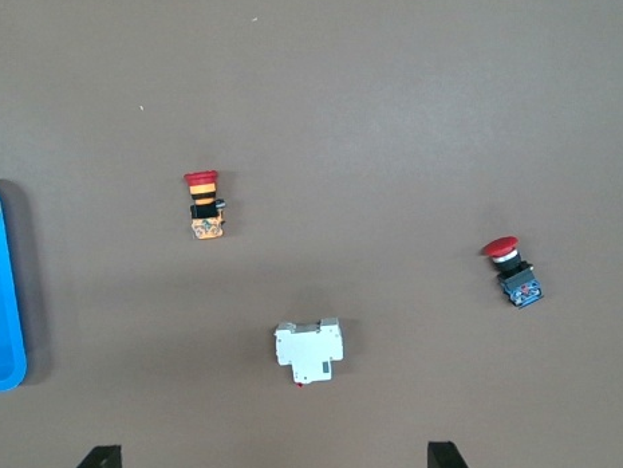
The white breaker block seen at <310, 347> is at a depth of 60 cm.
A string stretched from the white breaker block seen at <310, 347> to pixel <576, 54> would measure 45 cm.
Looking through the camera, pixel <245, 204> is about 62 cm away.
